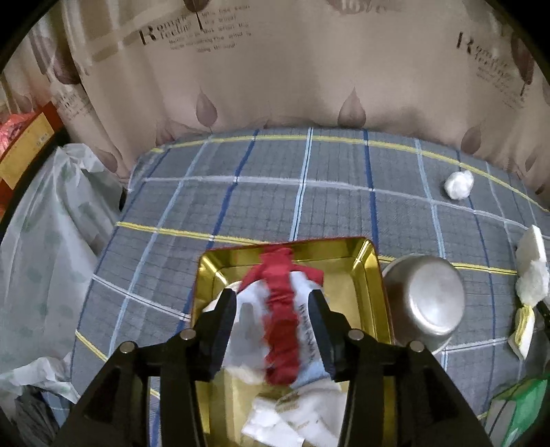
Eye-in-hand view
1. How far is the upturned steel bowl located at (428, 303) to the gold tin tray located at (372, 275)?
2.6 in
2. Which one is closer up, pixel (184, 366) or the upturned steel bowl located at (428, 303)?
pixel (184, 366)
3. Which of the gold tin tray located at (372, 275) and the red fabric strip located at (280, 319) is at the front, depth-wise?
the red fabric strip
